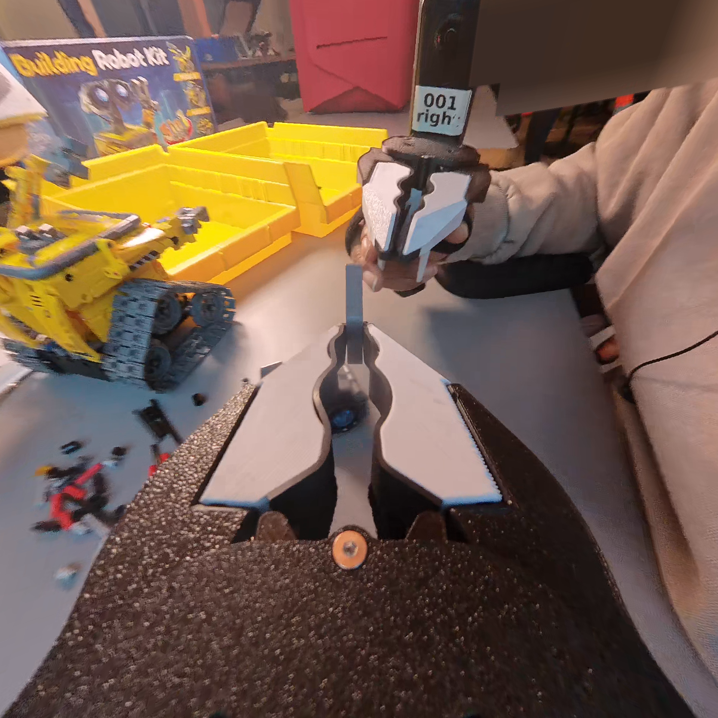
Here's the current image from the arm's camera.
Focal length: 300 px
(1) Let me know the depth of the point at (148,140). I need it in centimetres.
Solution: around 52.2 centimeters
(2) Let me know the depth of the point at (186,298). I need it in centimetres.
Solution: around 30.2 centimeters
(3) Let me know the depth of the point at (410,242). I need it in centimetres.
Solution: around 15.4 centimeters
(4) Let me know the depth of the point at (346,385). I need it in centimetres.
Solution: around 23.0 centimeters
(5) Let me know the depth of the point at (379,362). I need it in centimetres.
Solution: around 10.8 centimeters
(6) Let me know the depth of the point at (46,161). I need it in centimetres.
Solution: around 23.1 centimeters
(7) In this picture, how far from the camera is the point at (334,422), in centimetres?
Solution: around 21.9 centimeters
